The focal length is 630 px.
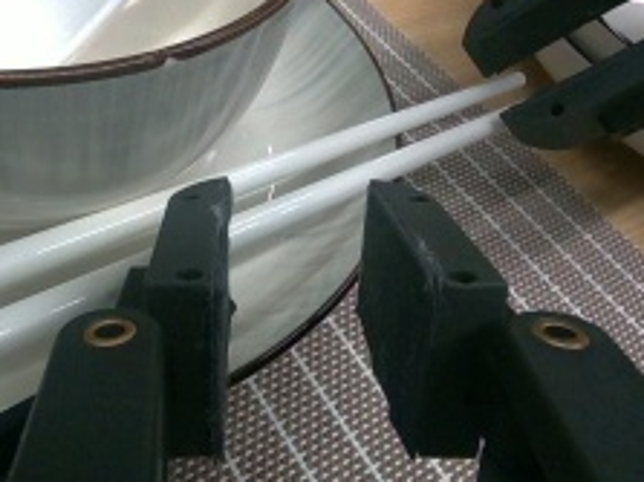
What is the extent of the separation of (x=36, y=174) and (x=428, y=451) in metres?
0.065

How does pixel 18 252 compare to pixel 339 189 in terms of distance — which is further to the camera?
pixel 339 189

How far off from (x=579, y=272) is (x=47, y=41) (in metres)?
0.151

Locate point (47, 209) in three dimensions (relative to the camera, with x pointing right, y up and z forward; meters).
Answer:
(-0.042, 0.005, 0.091)

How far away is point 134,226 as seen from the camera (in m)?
0.094

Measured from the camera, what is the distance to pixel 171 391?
0.072m

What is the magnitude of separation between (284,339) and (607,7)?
11.9 centimetres

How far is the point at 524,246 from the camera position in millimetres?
186

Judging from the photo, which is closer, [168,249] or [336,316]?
[168,249]

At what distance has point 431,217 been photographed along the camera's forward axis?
91mm

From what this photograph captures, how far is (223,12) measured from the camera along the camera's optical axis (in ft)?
0.465

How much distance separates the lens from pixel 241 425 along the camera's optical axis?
0.130 meters

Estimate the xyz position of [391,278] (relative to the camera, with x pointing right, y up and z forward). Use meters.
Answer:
(0.009, -0.005, 0.090)

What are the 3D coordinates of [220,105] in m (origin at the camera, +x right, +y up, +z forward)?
(-0.017, 0.023, 0.102)

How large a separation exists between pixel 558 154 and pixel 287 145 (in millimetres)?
99

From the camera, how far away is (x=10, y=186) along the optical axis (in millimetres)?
87

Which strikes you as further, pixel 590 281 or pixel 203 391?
pixel 590 281

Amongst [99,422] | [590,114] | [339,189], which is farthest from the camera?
[590,114]

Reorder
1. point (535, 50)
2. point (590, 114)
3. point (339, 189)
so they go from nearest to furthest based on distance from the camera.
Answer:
point (339, 189) → point (590, 114) → point (535, 50)

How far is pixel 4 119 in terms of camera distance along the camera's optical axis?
0.244ft

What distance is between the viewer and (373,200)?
0.098 m

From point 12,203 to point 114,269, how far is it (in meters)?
0.021

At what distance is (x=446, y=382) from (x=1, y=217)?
0.222 ft
